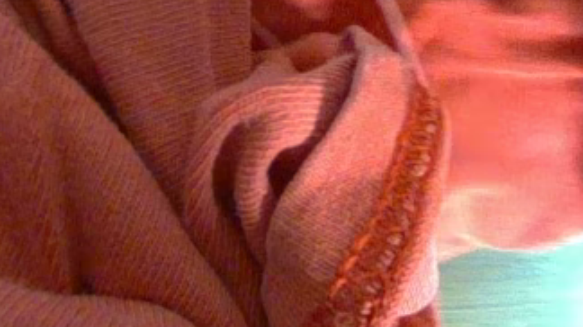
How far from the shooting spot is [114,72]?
0.128 m

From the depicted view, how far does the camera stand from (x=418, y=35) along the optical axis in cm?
16.9

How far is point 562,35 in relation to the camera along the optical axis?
0.173m

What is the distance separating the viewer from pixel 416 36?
0.169 m

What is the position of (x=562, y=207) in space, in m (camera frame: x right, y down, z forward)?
(0.084, 0.014, 0.186)

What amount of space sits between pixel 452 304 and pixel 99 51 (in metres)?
0.170

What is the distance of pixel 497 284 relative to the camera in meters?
0.226

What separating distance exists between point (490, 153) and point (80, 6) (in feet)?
0.397

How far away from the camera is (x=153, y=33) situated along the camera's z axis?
13.1 centimetres

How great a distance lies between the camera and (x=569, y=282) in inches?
8.81

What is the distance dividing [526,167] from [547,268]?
0.198ft

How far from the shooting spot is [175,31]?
132 millimetres

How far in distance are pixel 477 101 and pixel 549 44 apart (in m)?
0.028

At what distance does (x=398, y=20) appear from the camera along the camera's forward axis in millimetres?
160

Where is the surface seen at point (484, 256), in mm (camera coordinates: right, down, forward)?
(71, 34, 219)

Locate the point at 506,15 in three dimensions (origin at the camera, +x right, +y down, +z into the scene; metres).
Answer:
(0.063, -0.044, 0.172)
